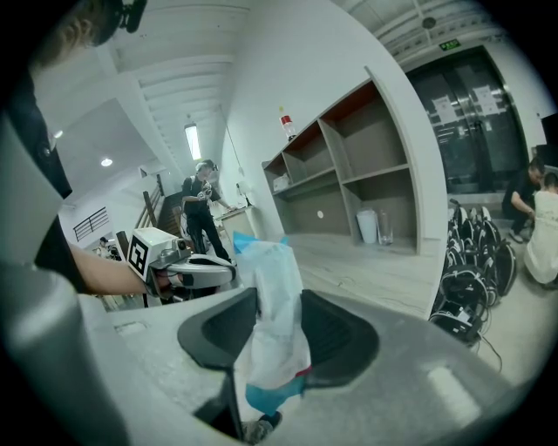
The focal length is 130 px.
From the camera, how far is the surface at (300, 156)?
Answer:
Somewhere near 75.3 centimeters.
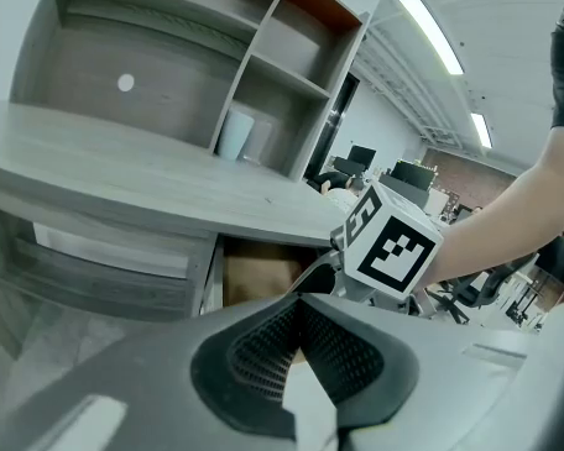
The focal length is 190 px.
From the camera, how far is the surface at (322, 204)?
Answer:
Somewhere near 43.6 centimeters.
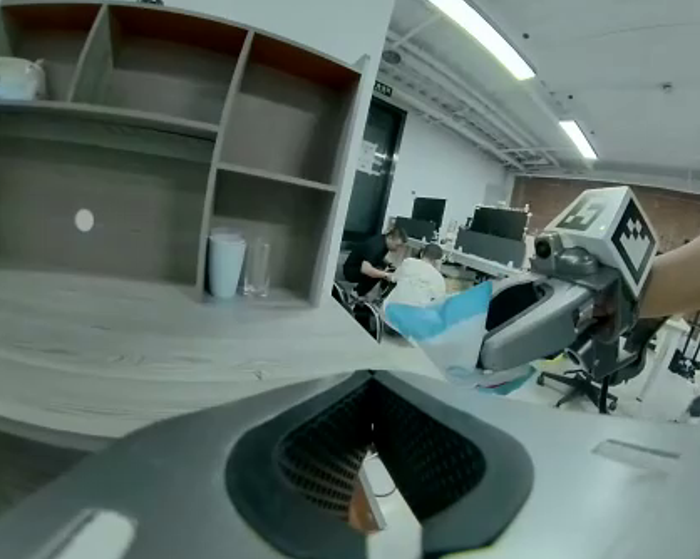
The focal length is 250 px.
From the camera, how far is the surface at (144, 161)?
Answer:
Somewhere near 44.4 centimeters.
